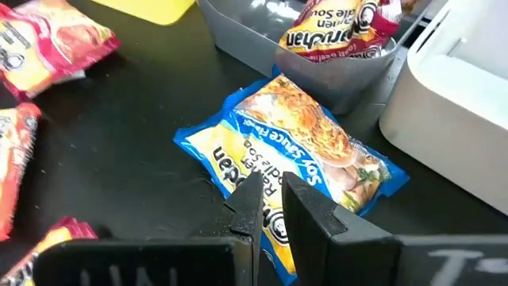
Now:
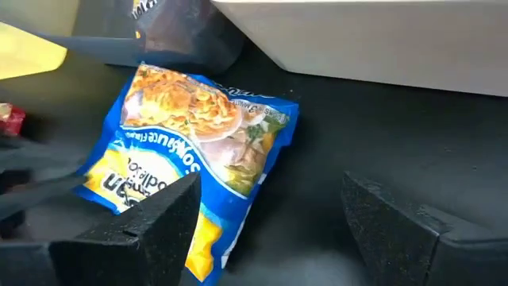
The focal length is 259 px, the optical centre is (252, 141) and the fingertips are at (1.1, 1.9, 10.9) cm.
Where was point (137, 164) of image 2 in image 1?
[256, 151]
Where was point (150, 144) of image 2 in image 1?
[271, 140]
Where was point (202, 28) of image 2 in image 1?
[362, 86]
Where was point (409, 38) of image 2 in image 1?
out of view
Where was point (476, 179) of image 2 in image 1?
out of view
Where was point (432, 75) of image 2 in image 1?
out of view
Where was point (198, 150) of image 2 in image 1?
[320, 167]
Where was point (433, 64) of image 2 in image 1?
out of view
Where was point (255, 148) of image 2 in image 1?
[364, 187]
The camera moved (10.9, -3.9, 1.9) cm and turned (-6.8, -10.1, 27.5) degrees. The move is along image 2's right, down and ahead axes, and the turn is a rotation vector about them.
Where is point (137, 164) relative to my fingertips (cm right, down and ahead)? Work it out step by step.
Match in image 1: (256, 151)
Lens distortion: small
Corrected for the turn = (256, 151) rotated by (6.8, 10.1, -27.5) degrees = (298, 107)
Disparity in x = 298 − 137 = 161 px
Pixels from centre = 298 − 252 = 46 px
Depth = (focal length × move right − pixels from centre × move ahead) ÷ disparity = (259 × 10.9 − 46 × 1.9) ÷ 161 = (2823.1 − 87.4) ÷ 161 = 2735.7 ÷ 161 = 17.0 cm
Right of the camera = (x − centre x) × depth ÷ focal length = (137 − 252) × 17.0 ÷ 259 = -7.5 cm
Down from the camera = (y − centre y) × depth ÷ focal length = (164 − 141) × 17.0 ÷ 259 = 1.5 cm
Offset = (right, down, depth) − fingertips = (-7.5, 1.5, 17.0) − (1.1, 1.9, 10.9) = (-8.6, -0.4, 6.1) cm
Is that point where the fingertips would close? no
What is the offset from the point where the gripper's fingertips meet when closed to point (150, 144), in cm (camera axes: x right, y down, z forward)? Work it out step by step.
Match in image 1: (271, 140)
Lens distortion: small
Corrected for the turn = (271, 140) rotated by (6.8, 10.1, -27.5) degrees = (306, 90)
Disparity in x = 306 − 150 = 156 px
Pixels from centre = 306 − 252 = 54 px
Depth = (focal length × move right − pixels from centre × move ahead) ÷ disparity = (259 × 10.9 − 54 × 1.9) ÷ 156 = (2823.1 − 102.6) ÷ 156 = 2720.5 ÷ 156 = 17.4 cm
Right of the camera = (x − centre x) × depth ÷ focal length = (150 − 252) × 17.4 ÷ 259 = -6.9 cm
Down from the camera = (y − centre y) × depth ÷ focal length = (144 − 141) × 17.4 ÷ 259 = 0.2 cm
Offset = (right, down, depth) − fingertips = (-6.9, 0.2, 17.4) − (1.1, 1.9, 10.9) = (-8.0, -1.7, 6.5) cm
Is that point where the fingertips would close? no
